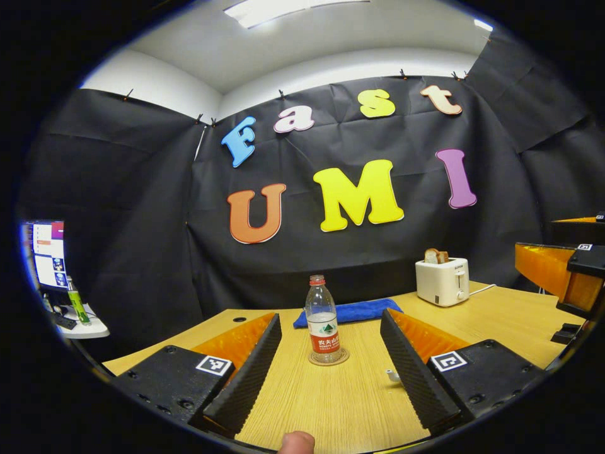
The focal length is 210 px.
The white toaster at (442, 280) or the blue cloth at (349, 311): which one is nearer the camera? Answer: The white toaster, by the look of it.
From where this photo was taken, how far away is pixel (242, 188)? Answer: 36.2 in, roughly.
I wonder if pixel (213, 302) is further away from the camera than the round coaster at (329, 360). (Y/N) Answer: Y
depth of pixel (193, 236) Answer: Depth: 35.4 in.
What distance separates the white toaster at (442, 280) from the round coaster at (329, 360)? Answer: Around 15.2 in, point to point.
